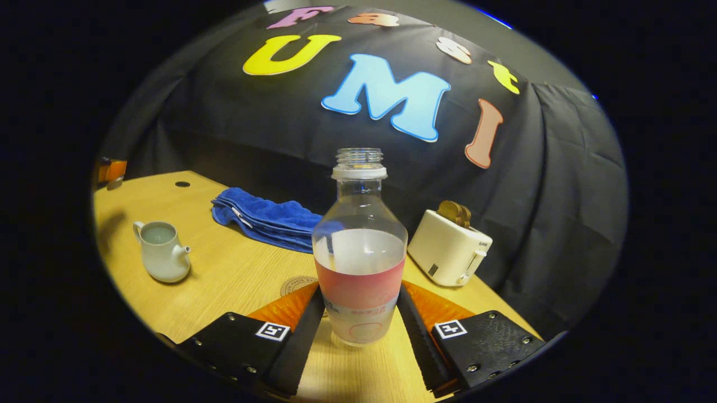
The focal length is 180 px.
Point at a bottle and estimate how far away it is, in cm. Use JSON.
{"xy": [359, 237], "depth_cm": 8.8}
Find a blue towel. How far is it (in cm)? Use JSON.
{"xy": [277, 224], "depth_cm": 32.4}
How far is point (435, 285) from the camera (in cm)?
36.1
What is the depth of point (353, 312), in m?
0.094
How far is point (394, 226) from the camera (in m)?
0.097
